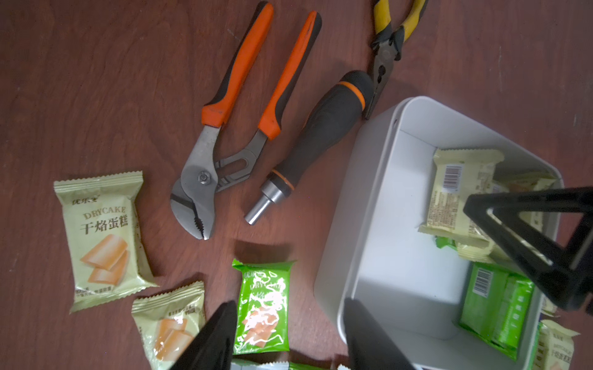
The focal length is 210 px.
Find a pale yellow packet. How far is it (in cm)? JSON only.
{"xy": [112, 273], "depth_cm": 14.6}
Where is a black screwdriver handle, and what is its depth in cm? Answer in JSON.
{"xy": [336, 112], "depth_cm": 16.8}
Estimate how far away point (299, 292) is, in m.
0.19
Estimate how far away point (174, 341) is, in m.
0.15
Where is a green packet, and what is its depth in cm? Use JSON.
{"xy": [262, 310], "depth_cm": 16.9}
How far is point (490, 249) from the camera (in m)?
0.21
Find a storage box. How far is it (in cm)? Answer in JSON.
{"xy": [386, 266], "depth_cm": 21.2}
